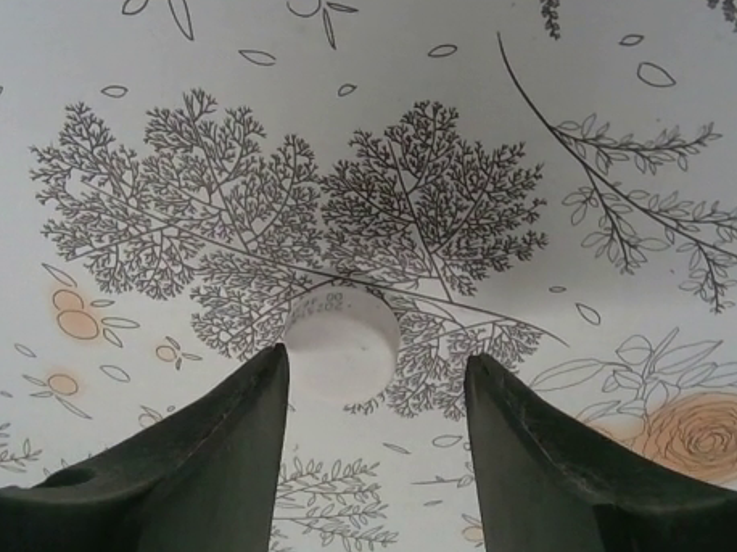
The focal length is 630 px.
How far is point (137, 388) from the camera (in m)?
0.183
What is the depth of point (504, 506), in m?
0.101
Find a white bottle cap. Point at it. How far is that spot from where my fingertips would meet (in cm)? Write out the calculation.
Where the fingertips would meet: pixel (375, 363), depth: about 14.9 cm
White bottle cap: pixel (340, 348), depth: about 14.6 cm
Ahead = object depth - fingertip depth = 14.6 - 14.9 = -0.3 cm
Right of the fingertips: about -0.8 cm
Down from the fingertips: about -0.4 cm
Distance = sqrt(ahead^2 + right^2 + down^2) = sqrt((-0.3)^2 + (-0.8)^2 + (-0.4)^2) = 0.9 cm
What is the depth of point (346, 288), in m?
0.160
